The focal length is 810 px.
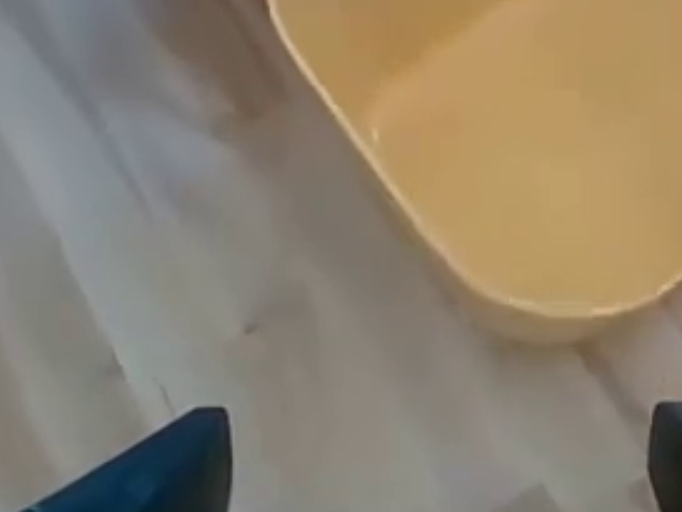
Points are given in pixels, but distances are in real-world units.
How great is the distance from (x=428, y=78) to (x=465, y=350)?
0.438ft

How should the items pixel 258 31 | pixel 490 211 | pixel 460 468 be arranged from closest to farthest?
pixel 460 468
pixel 490 211
pixel 258 31

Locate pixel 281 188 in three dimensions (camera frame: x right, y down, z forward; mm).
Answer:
(-28, -31, 390)

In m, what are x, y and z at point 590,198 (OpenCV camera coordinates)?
(0.113, -0.026, 0.363)

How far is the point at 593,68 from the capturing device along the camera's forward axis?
38.4 cm

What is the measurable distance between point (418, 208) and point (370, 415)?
9.7 centimetres

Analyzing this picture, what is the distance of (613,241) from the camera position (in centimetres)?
35.4

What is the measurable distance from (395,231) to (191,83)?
0.132 meters

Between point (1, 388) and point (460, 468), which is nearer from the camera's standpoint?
point (460, 468)

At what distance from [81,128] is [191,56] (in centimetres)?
6.6

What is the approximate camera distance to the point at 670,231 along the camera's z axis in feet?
1.156

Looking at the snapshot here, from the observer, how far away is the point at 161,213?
395 millimetres

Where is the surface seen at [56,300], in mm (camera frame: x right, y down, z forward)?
(-132, 22, 386)

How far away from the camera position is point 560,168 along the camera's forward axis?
37.0 cm

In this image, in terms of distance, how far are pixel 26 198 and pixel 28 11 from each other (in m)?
0.109

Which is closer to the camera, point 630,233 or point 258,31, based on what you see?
point 630,233

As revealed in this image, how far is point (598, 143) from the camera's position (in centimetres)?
37.1

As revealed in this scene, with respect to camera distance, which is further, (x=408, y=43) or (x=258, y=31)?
(x=258, y=31)

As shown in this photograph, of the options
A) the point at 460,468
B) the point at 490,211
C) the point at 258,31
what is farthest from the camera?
the point at 258,31

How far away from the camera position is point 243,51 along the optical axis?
42.0cm

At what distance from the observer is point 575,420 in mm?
335

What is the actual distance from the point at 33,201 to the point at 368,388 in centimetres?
19.0

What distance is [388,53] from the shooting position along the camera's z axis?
38.4cm
